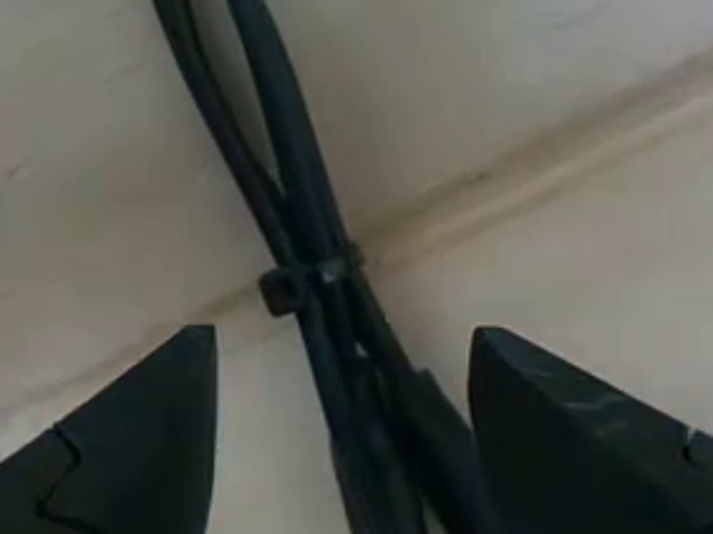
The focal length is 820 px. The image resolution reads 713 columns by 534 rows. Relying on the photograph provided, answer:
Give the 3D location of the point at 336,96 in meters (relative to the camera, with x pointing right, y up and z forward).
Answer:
(-0.004, 0.029, 0.139)

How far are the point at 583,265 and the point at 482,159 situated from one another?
25 millimetres

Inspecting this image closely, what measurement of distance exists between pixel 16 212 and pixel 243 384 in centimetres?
5.1

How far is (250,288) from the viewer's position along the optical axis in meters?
0.145

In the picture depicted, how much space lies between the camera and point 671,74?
14.0cm

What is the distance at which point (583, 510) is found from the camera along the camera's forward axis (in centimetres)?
7.9

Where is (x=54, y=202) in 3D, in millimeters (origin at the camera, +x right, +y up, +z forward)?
(-54, 11, 141)

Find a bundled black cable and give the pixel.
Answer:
[303, 238]

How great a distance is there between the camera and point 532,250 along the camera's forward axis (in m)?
0.145

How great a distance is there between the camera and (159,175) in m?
0.140

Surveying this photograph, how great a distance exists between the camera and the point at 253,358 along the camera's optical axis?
14.7cm

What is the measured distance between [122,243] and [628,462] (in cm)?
9.8

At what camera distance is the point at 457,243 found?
0.144 metres

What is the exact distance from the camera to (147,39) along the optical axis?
0.136m

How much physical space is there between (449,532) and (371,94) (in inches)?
3.01
